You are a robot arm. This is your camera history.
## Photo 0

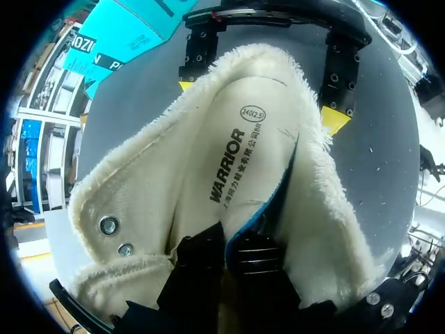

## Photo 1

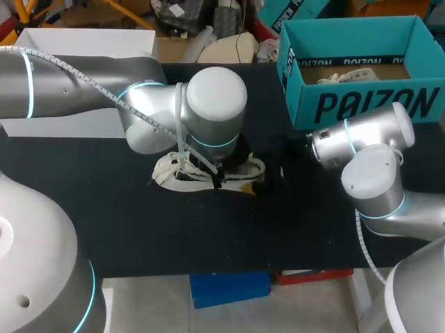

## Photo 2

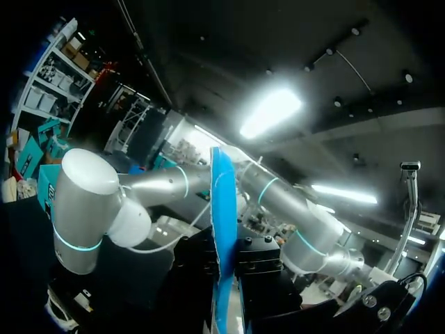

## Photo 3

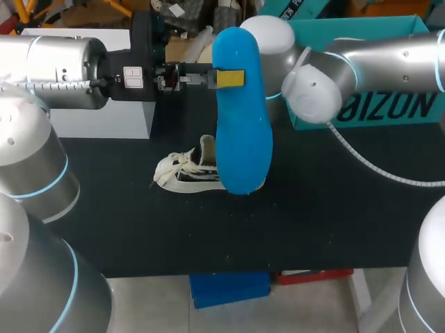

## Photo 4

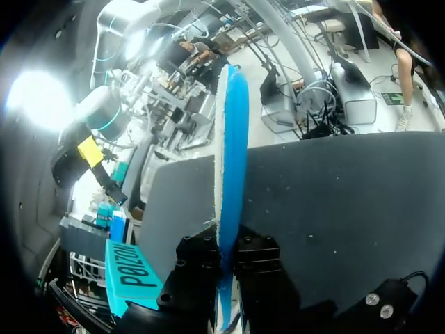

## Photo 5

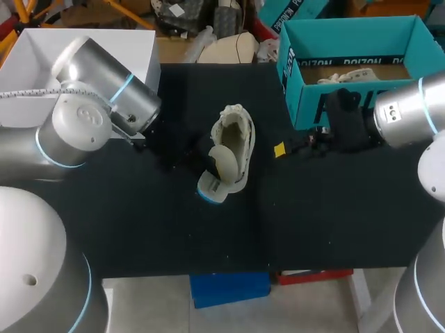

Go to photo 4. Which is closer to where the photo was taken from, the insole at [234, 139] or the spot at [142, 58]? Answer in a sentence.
Of the insole at [234, 139] and the spot at [142, 58], the lower depth value goes to the insole at [234, 139].

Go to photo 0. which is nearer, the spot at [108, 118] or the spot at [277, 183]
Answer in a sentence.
Of the spot at [108, 118] and the spot at [277, 183], the lower depth value goes to the spot at [277, 183].

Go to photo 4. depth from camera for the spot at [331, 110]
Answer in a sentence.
The spot at [331, 110] lies at roughly 0.685 meters from the camera.

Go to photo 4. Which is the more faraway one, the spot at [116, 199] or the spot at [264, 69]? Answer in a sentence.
As for the spot at [116, 199] and the spot at [264, 69], the farther away is the spot at [264, 69].

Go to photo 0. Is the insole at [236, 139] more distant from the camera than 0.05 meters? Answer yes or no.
Yes.

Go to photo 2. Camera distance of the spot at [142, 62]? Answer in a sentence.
The distance from the camera to the spot at [142, 62] is 2.725 meters.

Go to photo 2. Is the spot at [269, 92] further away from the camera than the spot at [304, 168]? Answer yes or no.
No.

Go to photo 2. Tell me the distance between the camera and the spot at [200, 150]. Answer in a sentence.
The z-distance from the camera to the spot at [200, 150] is 6.040 meters.

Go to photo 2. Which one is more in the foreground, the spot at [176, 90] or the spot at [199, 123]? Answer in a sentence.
Between the spot at [176, 90] and the spot at [199, 123], the one closer to the camera is the spot at [176, 90].

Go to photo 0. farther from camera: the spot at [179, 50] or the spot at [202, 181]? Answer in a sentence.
Comparing the spot at [202, 181] and the spot at [179, 50], the more distant object is the spot at [179, 50].

